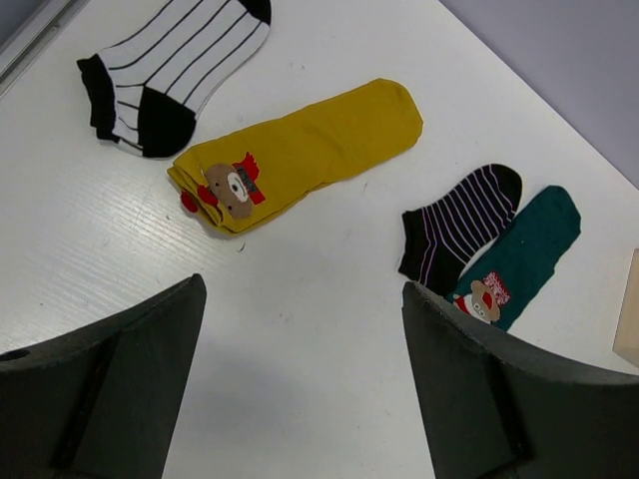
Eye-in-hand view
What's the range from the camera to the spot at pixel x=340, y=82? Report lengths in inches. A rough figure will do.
Approx. 16 inches

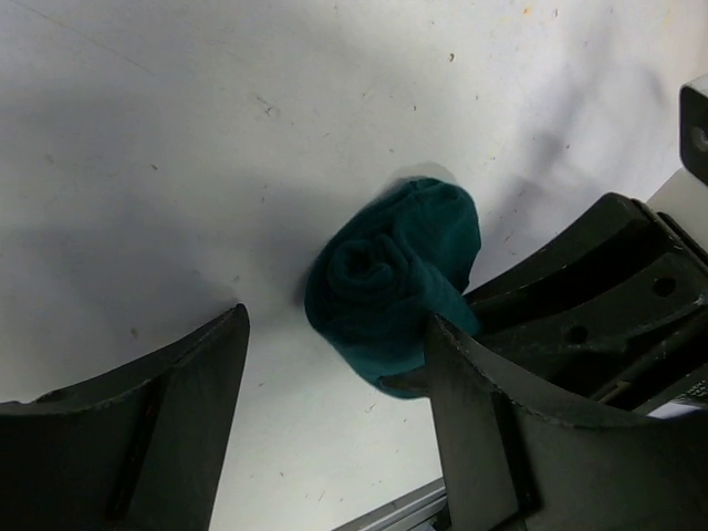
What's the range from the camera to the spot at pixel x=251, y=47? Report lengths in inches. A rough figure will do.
Approx. 4 inches

